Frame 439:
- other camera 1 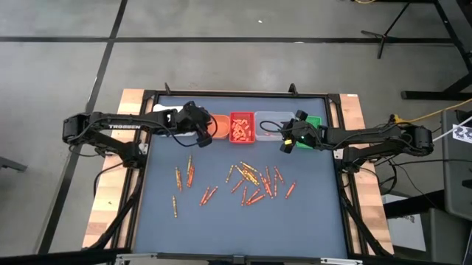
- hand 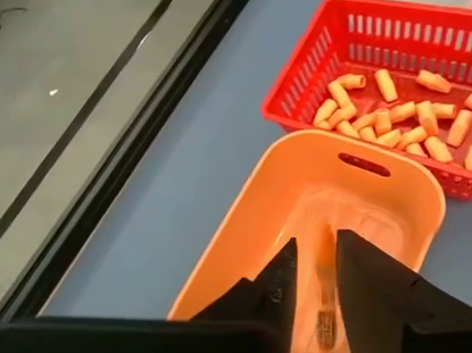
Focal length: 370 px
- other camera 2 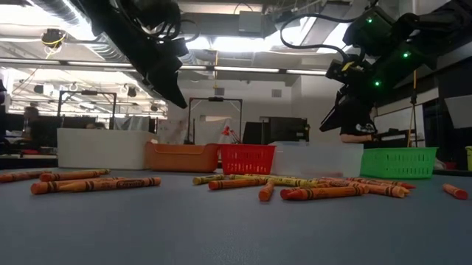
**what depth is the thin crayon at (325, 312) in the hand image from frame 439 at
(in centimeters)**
22.2

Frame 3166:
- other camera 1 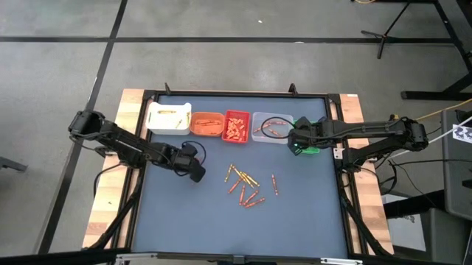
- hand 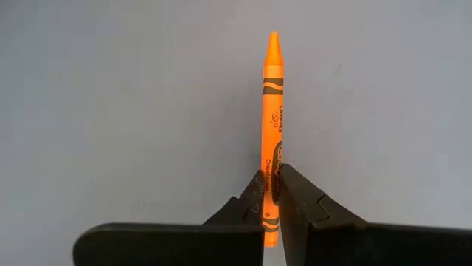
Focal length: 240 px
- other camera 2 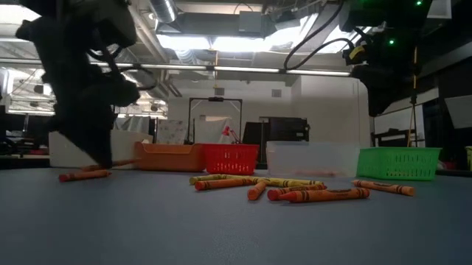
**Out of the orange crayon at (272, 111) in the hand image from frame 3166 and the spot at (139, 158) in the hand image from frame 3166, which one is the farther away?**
spot at (139, 158) in the hand image from frame 3166

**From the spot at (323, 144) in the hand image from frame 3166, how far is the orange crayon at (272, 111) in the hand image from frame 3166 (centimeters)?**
5.2

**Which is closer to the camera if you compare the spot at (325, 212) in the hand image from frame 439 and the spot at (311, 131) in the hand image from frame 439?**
spot at (311, 131) in the hand image from frame 439

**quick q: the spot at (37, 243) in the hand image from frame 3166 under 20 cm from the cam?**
Yes.

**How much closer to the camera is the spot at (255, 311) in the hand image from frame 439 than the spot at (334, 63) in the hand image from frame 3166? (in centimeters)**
6.8

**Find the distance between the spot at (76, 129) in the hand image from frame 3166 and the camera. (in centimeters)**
11.5

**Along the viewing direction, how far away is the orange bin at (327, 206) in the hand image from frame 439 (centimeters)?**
25.1

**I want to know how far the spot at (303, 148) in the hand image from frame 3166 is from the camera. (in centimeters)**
12.8

